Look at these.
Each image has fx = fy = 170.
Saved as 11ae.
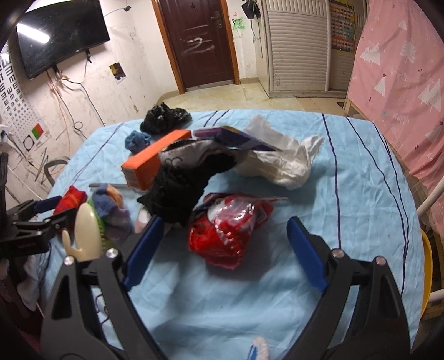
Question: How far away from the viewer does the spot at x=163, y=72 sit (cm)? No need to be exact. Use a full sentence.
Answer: The camera is separated from the spot at x=163, y=72 by 203 cm.

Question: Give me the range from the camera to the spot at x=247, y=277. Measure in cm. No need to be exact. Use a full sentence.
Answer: Relative to the camera, the spot at x=247, y=277 sits at a depth of 10 cm.

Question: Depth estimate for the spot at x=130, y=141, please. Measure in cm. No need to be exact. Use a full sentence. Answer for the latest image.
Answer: Looking through the camera, the spot at x=130, y=141 is about 20 cm away.

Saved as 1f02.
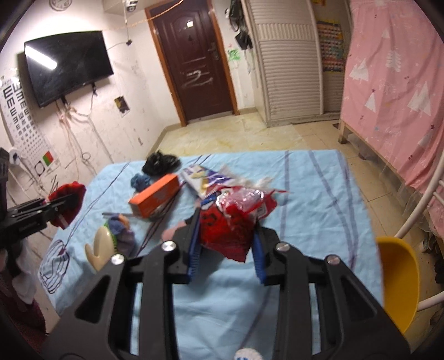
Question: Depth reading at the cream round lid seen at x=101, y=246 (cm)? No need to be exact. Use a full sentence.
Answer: Along the camera's viewing axis, the cream round lid seen at x=101, y=246 is 17 cm out.

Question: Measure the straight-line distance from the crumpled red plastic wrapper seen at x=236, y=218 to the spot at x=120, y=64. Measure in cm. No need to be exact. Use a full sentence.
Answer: A string stretched from the crumpled red plastic wrapper seen at x=236, y=218 to the spot at x=120, y=64 would measure 223 cm.

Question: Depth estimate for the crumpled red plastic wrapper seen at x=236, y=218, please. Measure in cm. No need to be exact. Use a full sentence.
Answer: The range from the camera to the crumpled red plastic wrapper seen at x=236, y=218 is 10 cm.

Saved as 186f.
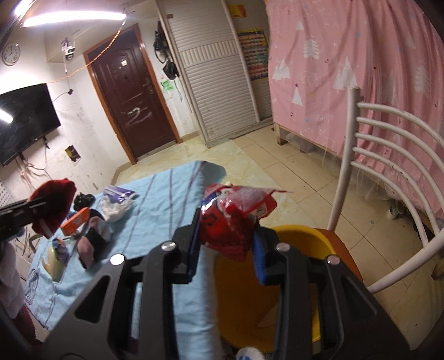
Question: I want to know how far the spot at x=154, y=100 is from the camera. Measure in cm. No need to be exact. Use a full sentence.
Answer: From the lens, the spot at x=154, y=100 is about 218 cm away.

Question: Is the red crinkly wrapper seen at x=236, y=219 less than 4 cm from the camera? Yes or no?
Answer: no

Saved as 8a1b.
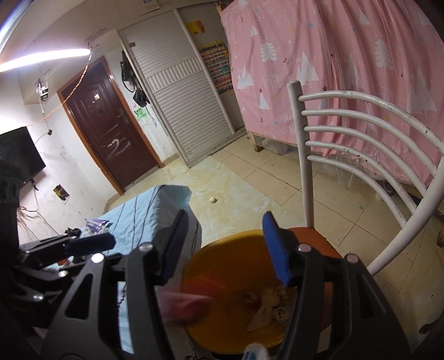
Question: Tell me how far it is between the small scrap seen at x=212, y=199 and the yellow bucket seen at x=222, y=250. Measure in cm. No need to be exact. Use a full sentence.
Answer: The 3D distance between the small scrap seen at x=212, y=199 and the yellow bucket seen at x=222, y=250 comes to 117 cm.

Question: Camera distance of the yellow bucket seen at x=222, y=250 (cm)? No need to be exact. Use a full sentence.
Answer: The yellow bucket seen at x=222, y=250 lies at roughly 32 cm from the camera.

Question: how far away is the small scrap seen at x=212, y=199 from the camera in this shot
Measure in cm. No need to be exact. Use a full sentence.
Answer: Relative to the camera, the small scrap seen at x=212, y=199 sits at a depth of 149 cm.

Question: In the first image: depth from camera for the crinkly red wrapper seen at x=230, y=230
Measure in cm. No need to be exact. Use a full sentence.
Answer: Along the camera's viewing axis, the crinkly red wrapper seen at x=230, y=230 is 10 cm out.

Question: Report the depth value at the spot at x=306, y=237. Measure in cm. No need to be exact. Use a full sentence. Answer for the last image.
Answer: Seen from the camera, the spot at x=306, y=237 lies at a depth of 45 cm.

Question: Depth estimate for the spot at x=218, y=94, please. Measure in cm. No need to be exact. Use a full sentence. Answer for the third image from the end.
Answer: In camera coordinates, the spot at x=218, y=94 has a depth of 231 cm.

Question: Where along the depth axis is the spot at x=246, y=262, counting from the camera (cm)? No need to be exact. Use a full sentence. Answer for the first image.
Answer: Along the camera's viewing axis, the spot at x=246, y=262 is 11 cm out.

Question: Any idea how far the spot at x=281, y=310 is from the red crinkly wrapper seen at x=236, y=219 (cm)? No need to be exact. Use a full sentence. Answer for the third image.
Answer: Measured in 3D, the distance from the spot at x=281, y=310 to the red crinkly wrapper seen at x=236, y=219 is 6 cm.

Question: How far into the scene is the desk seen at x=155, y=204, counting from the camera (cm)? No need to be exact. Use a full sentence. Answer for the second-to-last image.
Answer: Relative to the camera, the desk seen at x=155, y=204 sits at a depth of 27 cm.

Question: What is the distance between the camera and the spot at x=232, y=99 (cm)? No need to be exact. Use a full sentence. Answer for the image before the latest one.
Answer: The camera sees the spot at x=232, y=99 at a depth of 191 cm.

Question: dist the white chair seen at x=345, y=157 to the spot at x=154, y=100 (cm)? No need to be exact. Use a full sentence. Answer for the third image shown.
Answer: The actual distance between the white chair seen at x=345, y=157 and the spot at x=154, y=100 is close to 249 cm.

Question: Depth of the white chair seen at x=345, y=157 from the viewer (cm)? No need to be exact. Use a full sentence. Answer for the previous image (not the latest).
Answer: From the look of it, the white chair seen at x=345, y=157 is 34 cm from the camera.

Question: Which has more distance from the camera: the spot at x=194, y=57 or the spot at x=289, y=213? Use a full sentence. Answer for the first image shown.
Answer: Between the spot at x=289, y=213 and the spot at x=194, y=57, the one lying at greater depth is the spot at x=194, y=57.

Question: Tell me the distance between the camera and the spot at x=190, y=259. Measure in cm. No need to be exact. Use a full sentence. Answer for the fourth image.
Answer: Along the camera's viewing axis, the spot at x=190, y=259 is 30 cm out.

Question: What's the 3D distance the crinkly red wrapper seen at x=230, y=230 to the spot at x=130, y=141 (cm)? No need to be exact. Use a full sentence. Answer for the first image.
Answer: Between the crinkly red wrapper seen at x=230, y=230 and the spot at x=130, y=141, the distance is 18 cm.

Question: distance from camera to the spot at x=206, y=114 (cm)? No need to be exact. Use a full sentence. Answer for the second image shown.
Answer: The spot at x=206, y=114 appears at a camera distance of 251 cm.

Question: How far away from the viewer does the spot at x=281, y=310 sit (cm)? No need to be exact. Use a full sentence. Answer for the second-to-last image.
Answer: The z-distance from the camera to the spot at x=281, y=310 is 5 cm.

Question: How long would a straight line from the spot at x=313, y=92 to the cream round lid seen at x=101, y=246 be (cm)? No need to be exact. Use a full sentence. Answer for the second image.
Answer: The distance of the spot at x=313, y=92 from the cream round lid seen at x=101, y=246 is about 219 cm.

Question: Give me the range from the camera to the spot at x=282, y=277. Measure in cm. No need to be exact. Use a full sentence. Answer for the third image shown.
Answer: The spot at x=282, y=277 lies at roughly 6 cm from the camera.

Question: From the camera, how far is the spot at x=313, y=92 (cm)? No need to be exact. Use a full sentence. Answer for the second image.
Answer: The distance from the camera to the spot at x=313, y=92 comes out to 165 cm.

